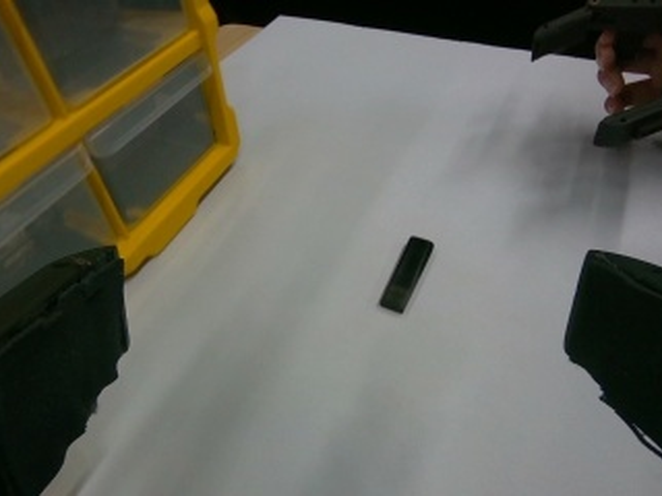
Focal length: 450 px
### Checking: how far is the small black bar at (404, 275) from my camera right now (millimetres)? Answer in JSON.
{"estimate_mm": 303}

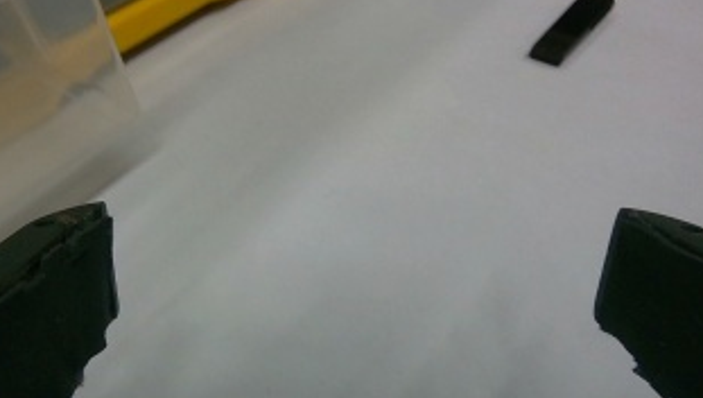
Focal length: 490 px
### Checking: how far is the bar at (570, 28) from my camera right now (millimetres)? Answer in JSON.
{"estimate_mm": 252}

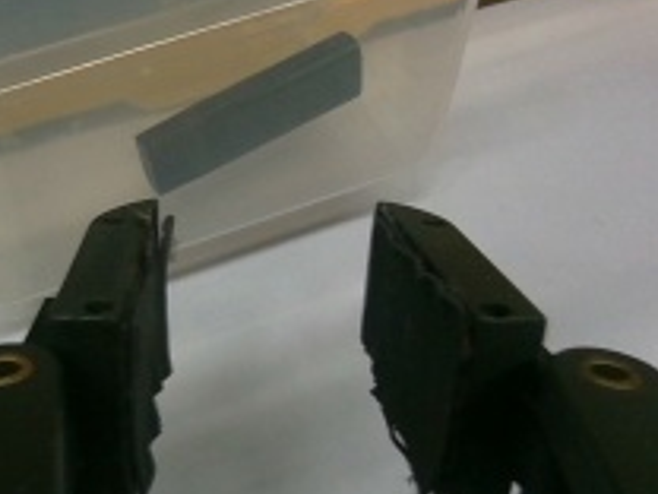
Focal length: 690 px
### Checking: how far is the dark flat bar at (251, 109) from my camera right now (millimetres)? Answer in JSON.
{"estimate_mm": 138}

